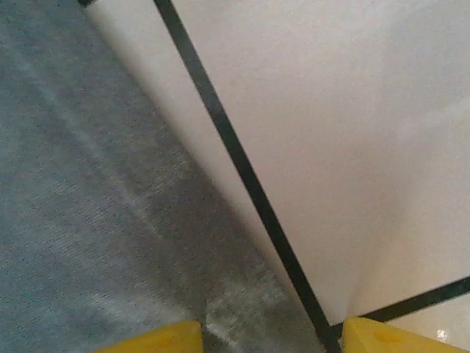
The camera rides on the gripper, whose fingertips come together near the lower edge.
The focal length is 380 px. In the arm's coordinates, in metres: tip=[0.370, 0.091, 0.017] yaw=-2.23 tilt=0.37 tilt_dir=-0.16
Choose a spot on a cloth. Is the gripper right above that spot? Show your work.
Cloth: at (97, 240)
Where the gripper would land: (274, 331)
Error right in the image ≈ -0.047 m
Error up in the image ≈ 0.023 m
Image right, in the arm's axes = (cos(yaw), sin(yaw)) = (cos(-2.23), sin(-2.23)) = (-0.612, -0.790)
Image up, in the arm's axes = (-sin(yaw), cos(yaw)) = (0.790, -0.612)
Move = error right × image right + error up × image up = -0.047 × (-0.612, -0.790) + 0.023 × (0.790, -0.612) = (0.047, 0.023) m
New position = tip + move = (0.370, 0.091) + (0.047, 0.023) = (0.417, 0.114) m
Distance to move = √(0.047² + 0.023²) = 0.052 m
Lined up (within 0.02 m)? 0.052 ≥ 0.02, so no
